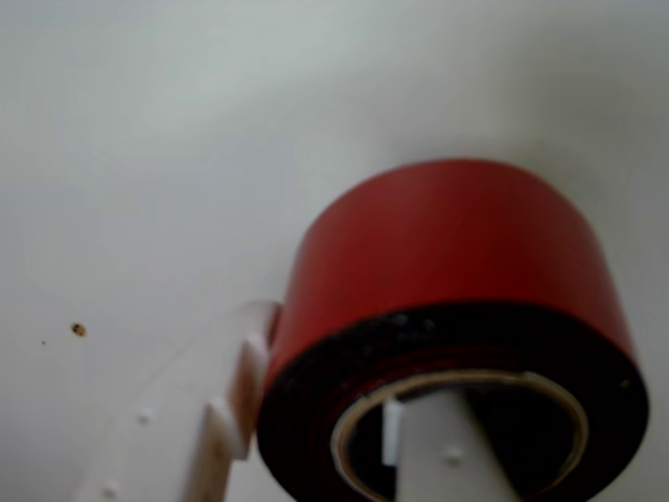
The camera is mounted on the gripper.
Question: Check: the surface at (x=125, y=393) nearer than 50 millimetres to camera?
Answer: no

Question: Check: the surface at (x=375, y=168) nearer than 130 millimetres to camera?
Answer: yes

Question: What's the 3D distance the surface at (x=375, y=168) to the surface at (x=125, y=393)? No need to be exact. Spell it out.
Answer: one hundred fifty-three millimetres

